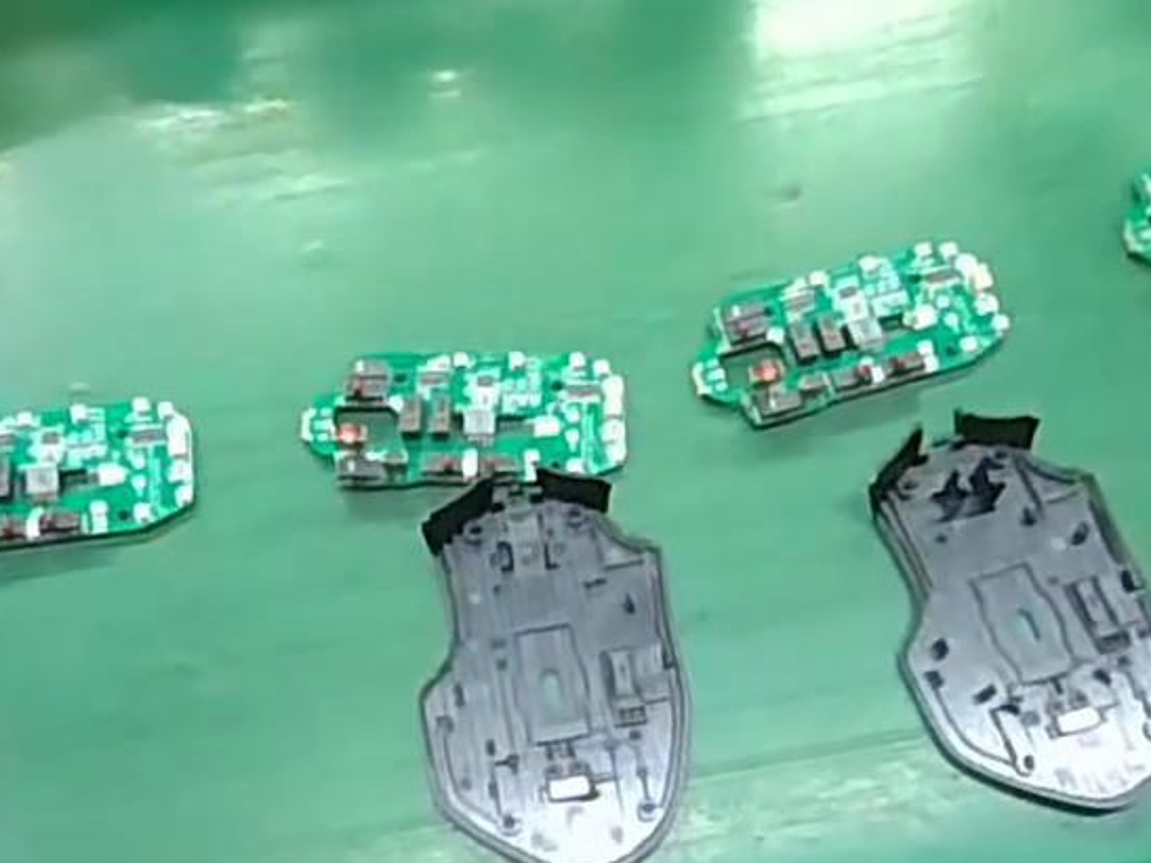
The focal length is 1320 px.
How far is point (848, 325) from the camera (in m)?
0.415
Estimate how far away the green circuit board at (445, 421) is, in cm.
41.0
